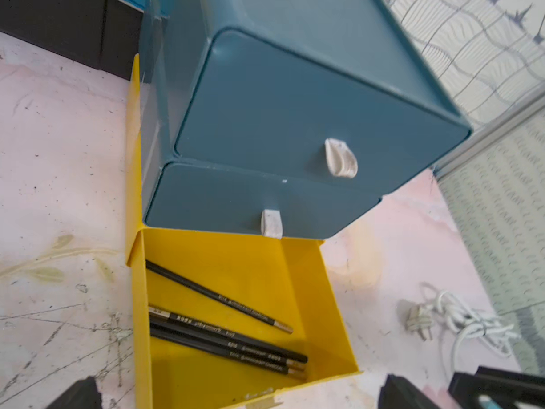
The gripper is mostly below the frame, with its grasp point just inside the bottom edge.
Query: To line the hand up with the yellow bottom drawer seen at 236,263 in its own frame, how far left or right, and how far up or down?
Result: 4 millimetres left, 96 millimetres down
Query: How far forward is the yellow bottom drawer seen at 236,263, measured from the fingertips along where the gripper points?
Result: Around 218 millimetres
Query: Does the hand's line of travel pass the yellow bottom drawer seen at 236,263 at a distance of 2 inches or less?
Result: No
